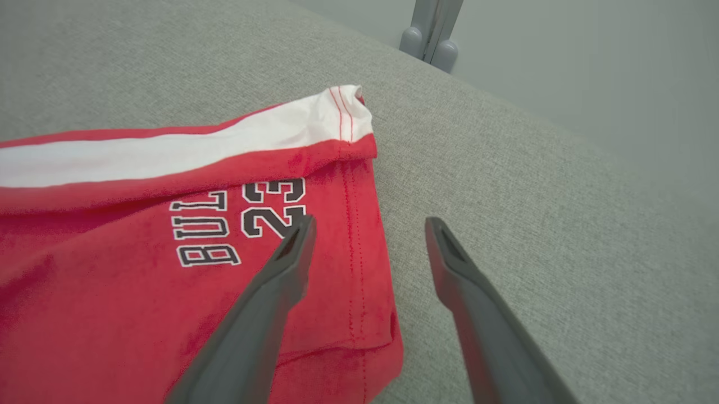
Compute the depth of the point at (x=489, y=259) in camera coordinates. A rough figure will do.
Roughly 16 cm.
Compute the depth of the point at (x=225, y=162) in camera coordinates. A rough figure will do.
Roughly 14 cm.
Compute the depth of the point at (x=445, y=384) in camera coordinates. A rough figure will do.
Roughly 13 cm.
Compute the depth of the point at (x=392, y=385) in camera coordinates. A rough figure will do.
Roughly 13 cm.
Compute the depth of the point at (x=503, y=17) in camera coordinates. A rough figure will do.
Roughly 42 cm.
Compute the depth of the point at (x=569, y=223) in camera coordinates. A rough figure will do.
Roughly 18 cm.
